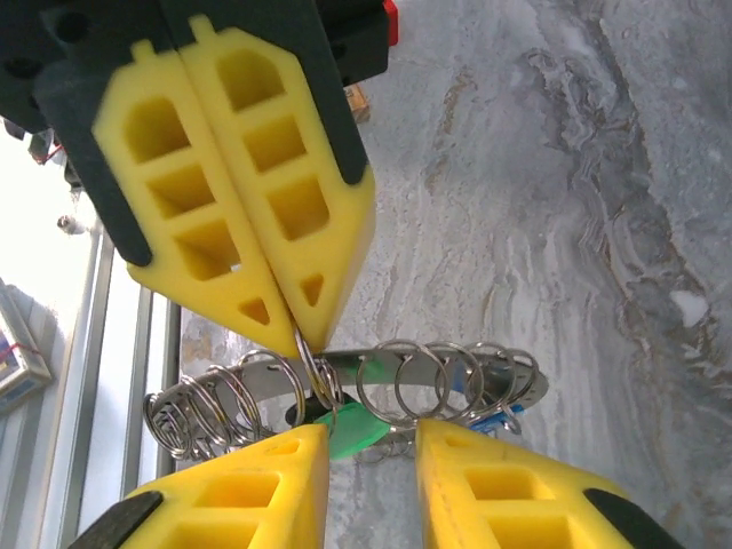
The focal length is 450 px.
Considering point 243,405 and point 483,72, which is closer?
point 243,405

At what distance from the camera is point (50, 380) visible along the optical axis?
25.6 cm

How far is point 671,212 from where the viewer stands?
0.904 feet

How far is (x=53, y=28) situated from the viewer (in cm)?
8.0

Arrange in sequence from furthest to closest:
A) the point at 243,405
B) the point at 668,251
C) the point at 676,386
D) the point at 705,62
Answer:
the point at 705,62 → the point at 668,251 → the point at 676,386 → the point at 243,405

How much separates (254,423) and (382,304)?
0.152 meters

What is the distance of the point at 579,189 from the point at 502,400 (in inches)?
8.27

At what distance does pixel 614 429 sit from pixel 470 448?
0.615 ft

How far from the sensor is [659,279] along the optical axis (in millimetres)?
257

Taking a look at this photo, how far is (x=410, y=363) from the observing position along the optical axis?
0.381 ft

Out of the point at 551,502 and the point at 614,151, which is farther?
the point at 614,151

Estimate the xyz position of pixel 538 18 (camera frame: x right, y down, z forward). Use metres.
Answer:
(0.141, -0.211, 0.365)

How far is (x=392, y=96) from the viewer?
338mm

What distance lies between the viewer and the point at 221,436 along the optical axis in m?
0.121

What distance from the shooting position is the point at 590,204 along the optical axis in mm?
282

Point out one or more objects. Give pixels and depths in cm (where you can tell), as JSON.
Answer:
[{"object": "blue key", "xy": [500, 418]}, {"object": "green key", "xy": [356, 432], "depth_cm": 11.8}, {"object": "keyring", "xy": [395, 388]}]

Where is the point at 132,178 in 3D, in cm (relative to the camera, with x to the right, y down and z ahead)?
(-4.3, -1.8, 8.1)

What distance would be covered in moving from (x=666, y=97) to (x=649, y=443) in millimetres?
244
